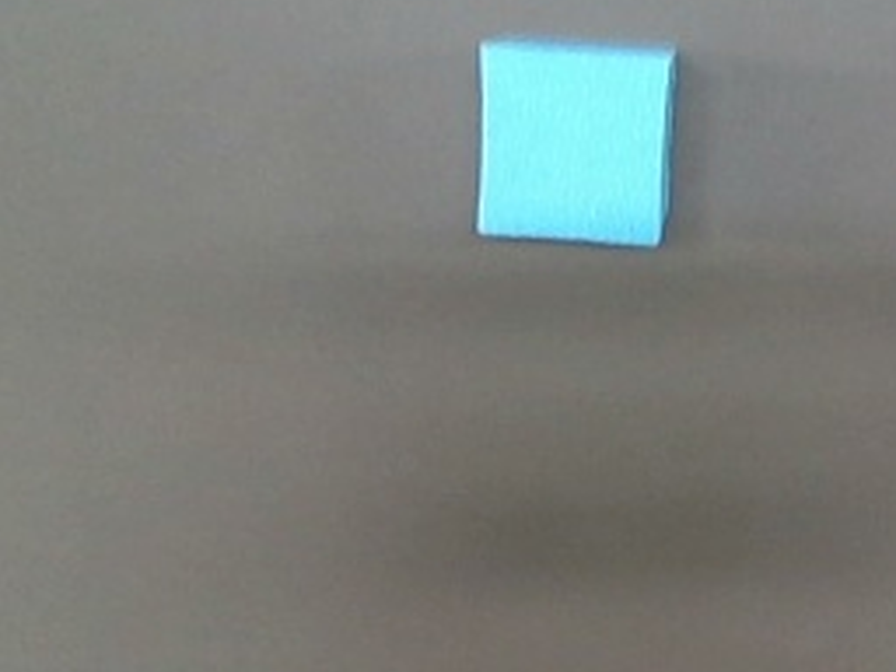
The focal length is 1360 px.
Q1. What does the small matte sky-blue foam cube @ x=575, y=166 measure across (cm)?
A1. 5.9

